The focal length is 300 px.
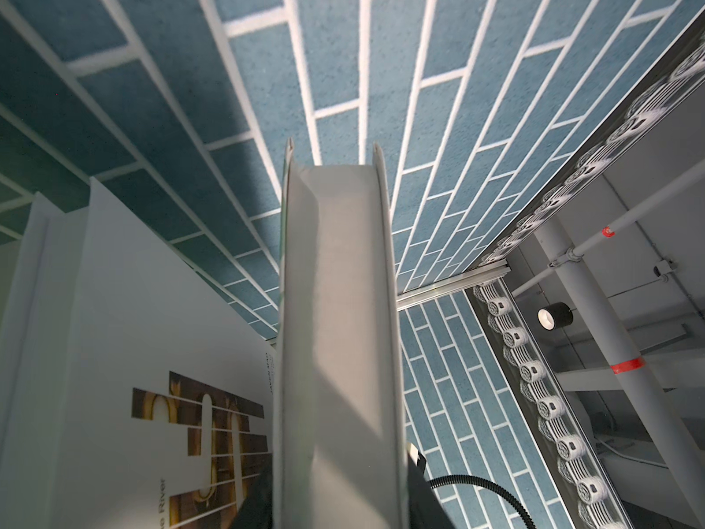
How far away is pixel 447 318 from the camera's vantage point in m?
0.77

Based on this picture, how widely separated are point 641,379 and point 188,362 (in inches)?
100.49

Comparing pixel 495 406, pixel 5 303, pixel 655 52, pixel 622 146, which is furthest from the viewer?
pixel 495 406

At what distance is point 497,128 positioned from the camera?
311mm

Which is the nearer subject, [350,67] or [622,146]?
[350,67]

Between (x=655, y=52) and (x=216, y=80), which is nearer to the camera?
(x=216, y=80)

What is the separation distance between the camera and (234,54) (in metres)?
0.17

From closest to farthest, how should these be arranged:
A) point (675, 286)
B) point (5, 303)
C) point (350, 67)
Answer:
point (5, 303) → point (350, 67) → point (675, 286)

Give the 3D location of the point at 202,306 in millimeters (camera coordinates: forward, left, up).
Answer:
(196, 103, -27)

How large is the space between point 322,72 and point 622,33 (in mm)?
246

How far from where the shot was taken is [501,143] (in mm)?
336

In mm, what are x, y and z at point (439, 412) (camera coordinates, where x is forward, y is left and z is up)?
(682, -201, -327)

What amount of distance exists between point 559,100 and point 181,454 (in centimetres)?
39.9

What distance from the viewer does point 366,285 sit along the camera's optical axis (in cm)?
8.5

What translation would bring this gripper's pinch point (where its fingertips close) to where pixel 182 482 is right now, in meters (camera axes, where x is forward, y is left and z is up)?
(0.036, 0.073, -0.036)

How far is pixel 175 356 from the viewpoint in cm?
14.8

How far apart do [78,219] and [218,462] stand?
0.449 ft

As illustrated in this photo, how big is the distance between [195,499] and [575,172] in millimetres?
561

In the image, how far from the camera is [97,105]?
0.559ft

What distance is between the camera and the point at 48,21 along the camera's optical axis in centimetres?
13.7

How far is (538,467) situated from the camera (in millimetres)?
636

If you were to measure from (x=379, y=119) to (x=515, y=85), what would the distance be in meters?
0.12

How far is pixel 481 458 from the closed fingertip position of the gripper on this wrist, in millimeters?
717

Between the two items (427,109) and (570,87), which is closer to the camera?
(427,109)

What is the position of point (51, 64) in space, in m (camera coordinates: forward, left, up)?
(0.149, 0.151, 0.094)

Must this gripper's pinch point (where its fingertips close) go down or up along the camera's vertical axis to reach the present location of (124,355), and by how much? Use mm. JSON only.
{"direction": "up", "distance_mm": 24}

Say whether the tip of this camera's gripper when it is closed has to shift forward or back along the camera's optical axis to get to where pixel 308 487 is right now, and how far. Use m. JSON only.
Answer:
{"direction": "back", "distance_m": 0.022}
